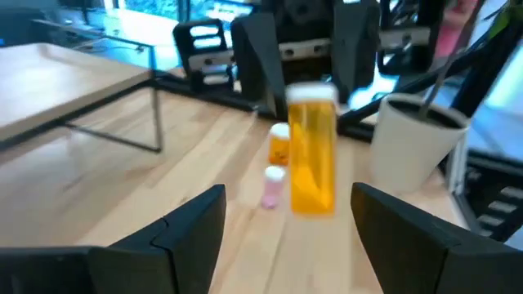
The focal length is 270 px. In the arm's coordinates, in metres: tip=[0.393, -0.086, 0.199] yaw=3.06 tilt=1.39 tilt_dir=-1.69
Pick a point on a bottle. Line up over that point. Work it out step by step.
Bottle: at (311, 155)
Going straight down, the gripper lands: below the image
Error right in the image ≈ 0.011 m
Error up in the image ≈ 0.022 m
Image right, in the arm's axes = (cos(yaw), sin(yaw)) = (cos(3.06), sin(3.06)) = (-0.997, 0.082)
Image up, in the arm's axes = (-sin(yaw), cos(yaw)) = (-0.082, -0.997)
Move = error right * image right + error up * image up = 0.011 * (-0.997, 0.082) + 0.022 * (-0.082, -0.997) = (-0.013, -0.021) m
Goal = tip + move = (0.393, -0.086) + (-0.013, -0.021) = (0.380, -0.107) m
Length of the move = sqrt((-0.013)^2 + (-0.021)^2) = 0.025 m
Lined up before moving (within 0.02 m)? 0.025 >= 0.02, so no
